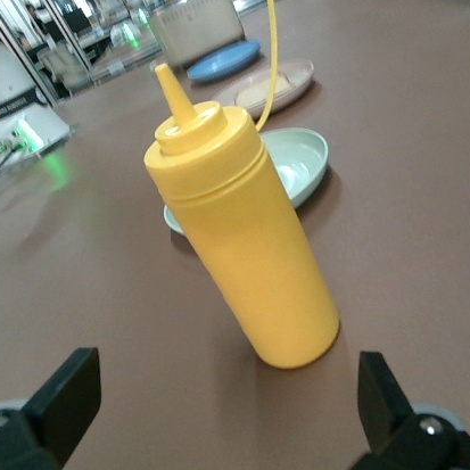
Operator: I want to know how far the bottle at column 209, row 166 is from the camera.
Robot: About 21.0 centimeters.
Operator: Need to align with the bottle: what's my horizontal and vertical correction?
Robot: 1.4 centimeters left / 7.0 centimeters up.
